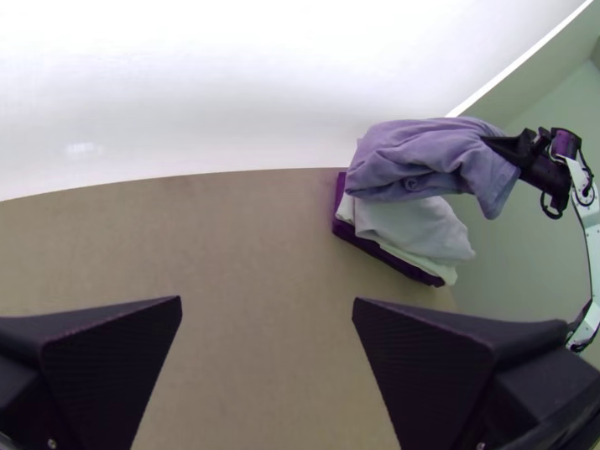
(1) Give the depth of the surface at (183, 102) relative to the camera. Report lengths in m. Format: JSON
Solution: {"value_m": 0.342}
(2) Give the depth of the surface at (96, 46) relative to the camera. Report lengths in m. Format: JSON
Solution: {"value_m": 0.196}
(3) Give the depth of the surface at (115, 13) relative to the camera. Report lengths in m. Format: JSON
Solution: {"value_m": 0.177}
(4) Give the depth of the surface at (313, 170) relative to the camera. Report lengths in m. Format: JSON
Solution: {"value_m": 0.587}
